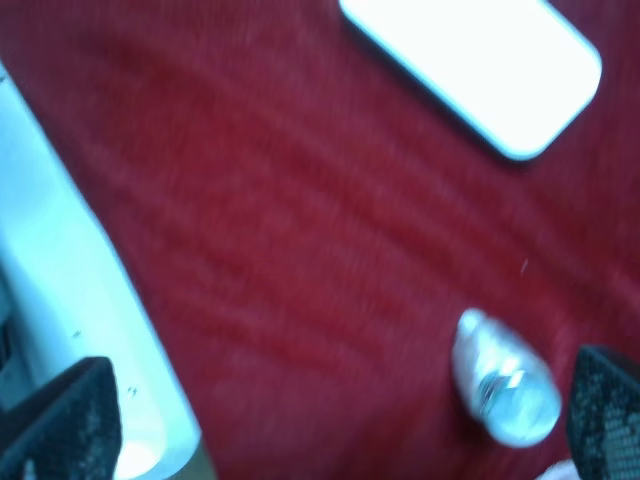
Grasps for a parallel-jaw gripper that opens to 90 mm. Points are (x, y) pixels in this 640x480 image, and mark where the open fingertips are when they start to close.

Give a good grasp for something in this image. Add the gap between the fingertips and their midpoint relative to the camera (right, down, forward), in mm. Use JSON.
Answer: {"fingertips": [[449, 414], [564, 357]], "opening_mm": 61, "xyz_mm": [88, 70, 295]}

